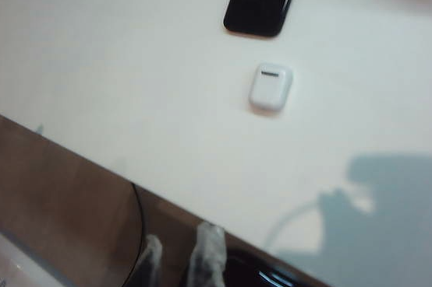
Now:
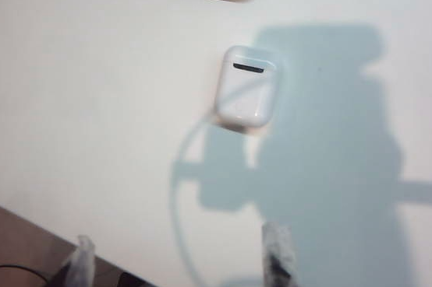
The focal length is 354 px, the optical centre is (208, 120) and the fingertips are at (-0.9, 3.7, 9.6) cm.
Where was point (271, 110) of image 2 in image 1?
[283, 100]
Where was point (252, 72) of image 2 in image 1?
[272, 76]
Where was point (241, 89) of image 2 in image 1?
[265, 85]
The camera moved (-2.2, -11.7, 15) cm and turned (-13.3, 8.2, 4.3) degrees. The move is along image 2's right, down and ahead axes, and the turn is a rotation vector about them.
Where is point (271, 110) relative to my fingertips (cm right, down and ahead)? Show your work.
Same point in image 1: (283, 100)
Lens distortion: small
Corrected for the turn = (283, 100) rotated by (13.3, -8.2, -4.3) degrees = (228, 12)
Disparity in y = 12 - 110 = -98 px
Pixels from centre = 12 - 120 = -108 px
Depth = (focal length · move down - pixels from centre · move ahead) / disparity = (354 · (-11.7) - (-108) · 15) / (-98) = (-4141.8 - (-1620)) / (-98) = -2521.8 / (-98) = 25.7 cm
Right of the camera = (x - centre x) · depth / focal length = (271 - 208) · 25.7 / 354 = 4.6 cm
Down from the camera = (y - centre y) · depth / focal length = (110 - 120) · 25.7 / 354 = -0.7 cm
Offset = (right, down, depth) - fingertips = (4.6, -0.7, 25.7) - (-0.9, 3.7, 9.6) = (5.5, -4.4, 16.1) cm
Between the fingers? no
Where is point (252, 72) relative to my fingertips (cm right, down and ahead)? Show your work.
Same point in image 1: (272, 76)
Lens distortion: small
Corrected for the turn = (272, 76) rotated by (13.3, -8.2, -4.3) degrees = (216, -13)
Disparity in y = -13 - 72 = -85 px
Pixels from centre = -13 - 120 = -133 px
Depth = (focal length · move down - pixels from centre · move ahead) / disparity = (354 · (-11.7) - (-133) · 15) / (-85) = (-4141.8 - (-1995)) / (-85) = -2146.8 / (-85) = 25.3 cm
Right of the camera = (x - centre x) · depth / focal length = (252 - 208) · 25.3 / 354 = 3.1 cm
Down from the camera = (y - centre y) · depth / focal length = (72 - 120) · 25.3 / 354 = -3.4 cm
Offset = (right, down, depth) - fingertips = (3.1, -3.4, 25.3) - (-0.9, 3.7, 9.6) = (4.0, -7.1, 15.7) cm
Between the fingers? no
